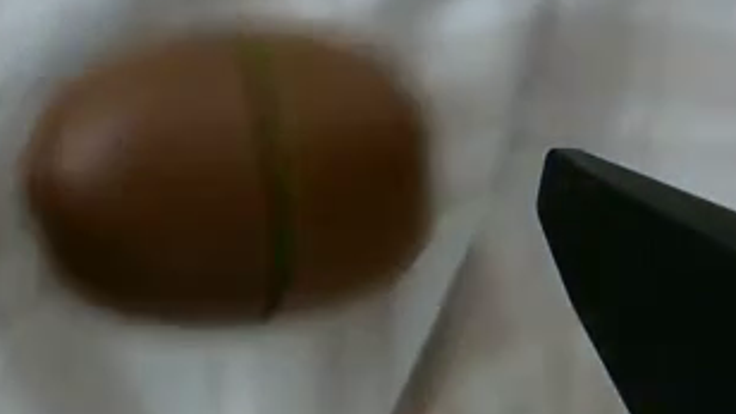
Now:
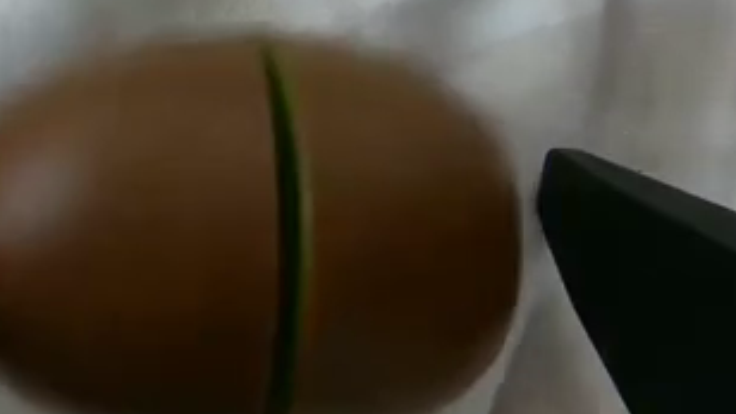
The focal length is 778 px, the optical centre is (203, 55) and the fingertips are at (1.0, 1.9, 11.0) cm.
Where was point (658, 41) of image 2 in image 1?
[579, 43]
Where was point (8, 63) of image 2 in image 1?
[80, 34]
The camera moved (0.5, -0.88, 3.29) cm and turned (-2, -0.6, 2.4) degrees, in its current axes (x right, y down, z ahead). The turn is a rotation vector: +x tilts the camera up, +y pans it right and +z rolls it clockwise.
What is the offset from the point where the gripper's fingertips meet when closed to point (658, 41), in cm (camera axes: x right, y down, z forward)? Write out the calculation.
Match in image 1: (579, 43)
Lens distortion: small
Corrected for the turn = (579, 43) rotated by (2, 0.6, -2.4) degrees = (588, 0)
Shift in x = 588 - 658 = -70 px
Pixels from centre = 588 - 203 = 385 px
Depth = (focal length * move right - pixels from centre * move ahead) / shift = (778 * 0.5 - 385 * 3.29) / (-70) = (389 - 1266.65) / (-70) = -877.65 / (-70) = 12.5 cm
Right of the camera = (x - centre x) * depth / focal length = (658 - 203) * 12.5 / 778 = 7.3 cm
Down from the camera = (y - centre y) * depth / focal length = (41 - 55) * 12.5 / 778 = -0.2 cm
From the fingertips = (right, down, depth) - fingertips = (7.3, -0.2, 12.5) - (1.0, 1.9, 11.0) = (6.3, -2.1, 1.5) cm
Between the fingers? no
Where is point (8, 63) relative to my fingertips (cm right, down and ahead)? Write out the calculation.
Match in image 1: (80, 34)
Lens distortion: small
Corrected for the turn = (80, 34) rotated by (2, 0.6, -2.4) degrees = (87, 12)
Shift in x = 87 - 8 = 79 px
Pixels from centre = 87 - 203 = -116 px
Depth = (focal length * move right - pixels from centre * move ahead) / shift = (778 * 0.5 - (-116) * 3.29) / 79 = (389 - (-381.64)) / 79 = 770.64 / 79 = 9.8 cm
Right of the camera = (x - centre x) * depth / focal length = (8 - 203) * 9.8 / 778 = -2.5 cm
Down from the camera = (y - centre y) * depth / focal length = (63 - 55) * 9.8 / 778 = 0.1 cm
From the fingertips = (right, down, depth) - fingertips = (-2.5, 0.1, 9.8) - (1.0, 1.9, 11.0) = (-3.5, -1.8, -1.2) cm
Between the fingers? no
